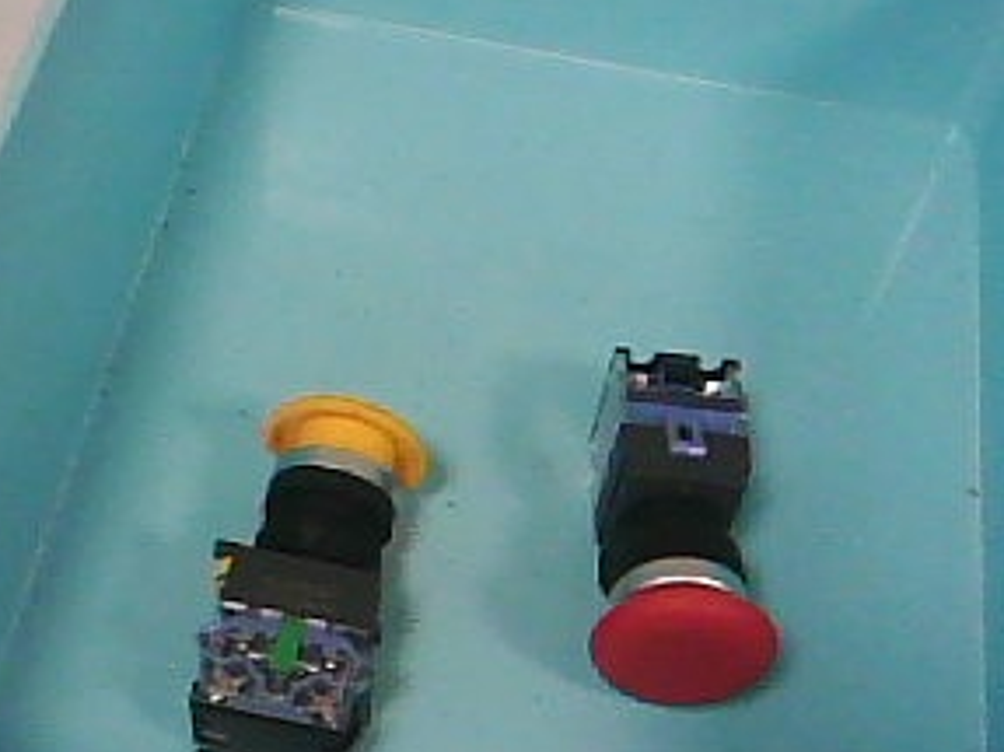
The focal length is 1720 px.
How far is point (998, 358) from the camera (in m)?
0.429
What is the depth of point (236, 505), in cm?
40.4
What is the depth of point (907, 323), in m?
0.449
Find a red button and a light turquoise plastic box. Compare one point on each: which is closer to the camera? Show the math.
Red button: at (676, 645), depth ≈ 35.5 cm
Light turquoise plastic box: at (488, 50), depth ≈ 49.6 cm
Depths: 35.5 < 49.6
Answer: red button
